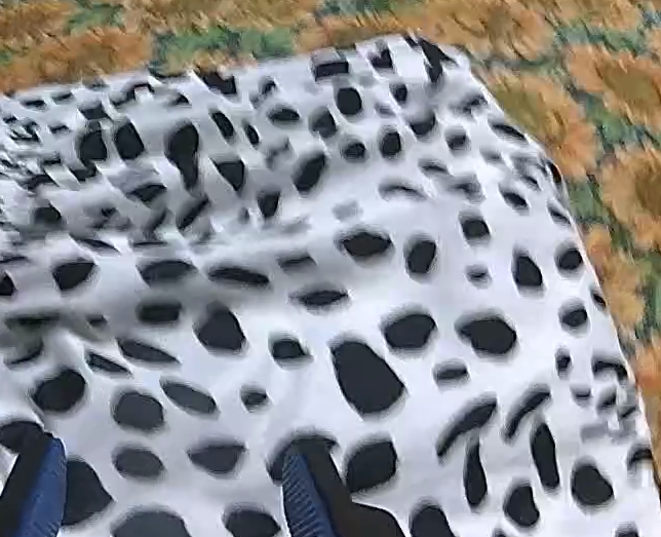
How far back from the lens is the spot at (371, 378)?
16.9cm
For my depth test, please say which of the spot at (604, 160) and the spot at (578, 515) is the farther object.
the spot at (604, 160)
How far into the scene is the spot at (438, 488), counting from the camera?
15.2cm
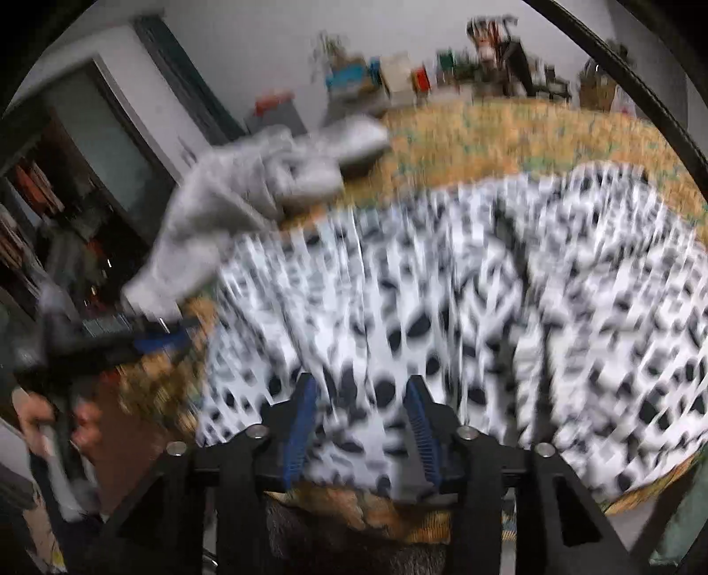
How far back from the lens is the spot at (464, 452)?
6.9cm
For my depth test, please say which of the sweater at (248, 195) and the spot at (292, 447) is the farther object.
the sweater at (248, 195)
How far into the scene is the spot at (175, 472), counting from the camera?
5.6cm
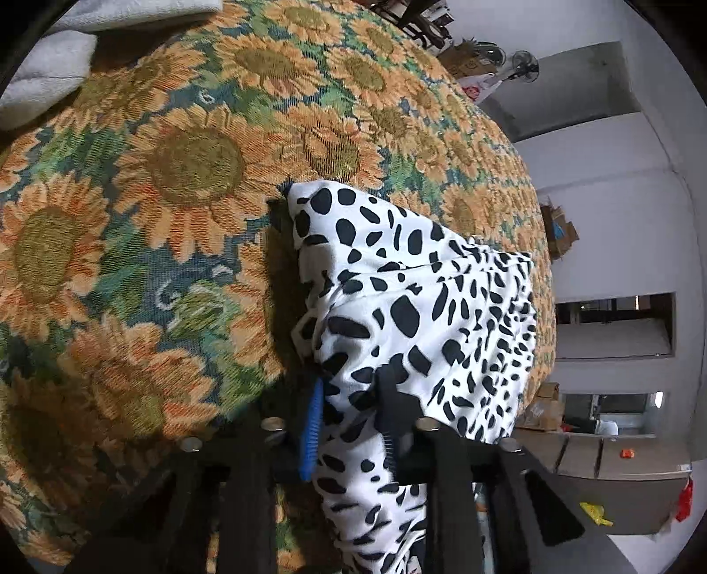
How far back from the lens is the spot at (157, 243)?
8.2cm
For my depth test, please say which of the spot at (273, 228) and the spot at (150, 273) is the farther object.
the spot at (273, 228)
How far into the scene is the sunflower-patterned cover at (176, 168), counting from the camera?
8.4cm
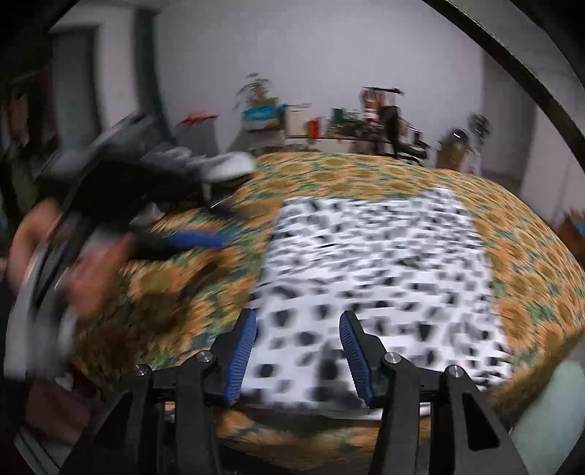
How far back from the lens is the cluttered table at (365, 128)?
169.8cm
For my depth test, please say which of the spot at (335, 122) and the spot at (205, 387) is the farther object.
the spot at (335, 122)
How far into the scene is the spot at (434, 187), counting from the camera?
40.8cm
